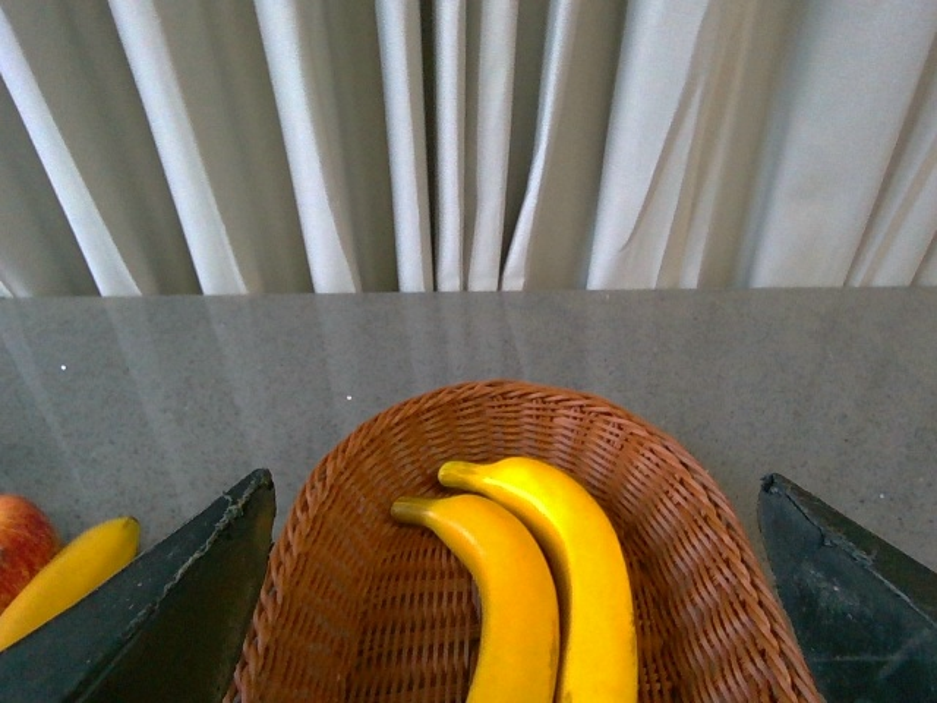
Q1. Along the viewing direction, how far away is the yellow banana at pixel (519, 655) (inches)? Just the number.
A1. 10.1

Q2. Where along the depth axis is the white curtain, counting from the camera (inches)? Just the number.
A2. 24.6

